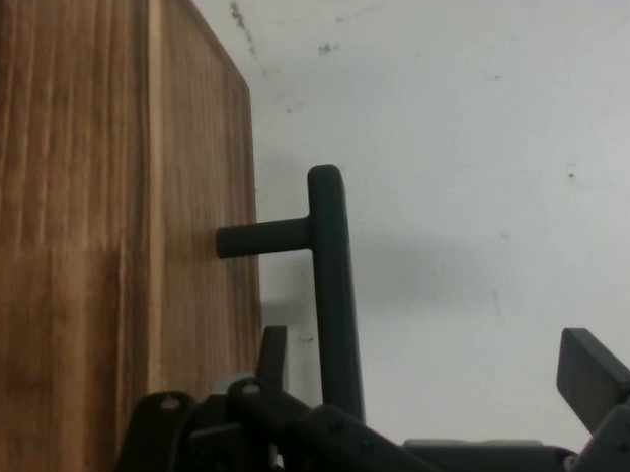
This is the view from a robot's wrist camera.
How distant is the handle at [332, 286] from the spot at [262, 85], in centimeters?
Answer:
Around 15.6 cm.
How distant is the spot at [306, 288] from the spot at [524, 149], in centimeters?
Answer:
Around 13.0 cm.
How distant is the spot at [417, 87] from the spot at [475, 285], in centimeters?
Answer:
Around 11.0 cm.
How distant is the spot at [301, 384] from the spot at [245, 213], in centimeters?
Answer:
Around 9.0 cm.
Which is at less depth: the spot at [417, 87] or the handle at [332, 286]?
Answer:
The handle at [332, 286].
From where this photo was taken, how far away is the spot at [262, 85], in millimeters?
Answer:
Around 348 mm.
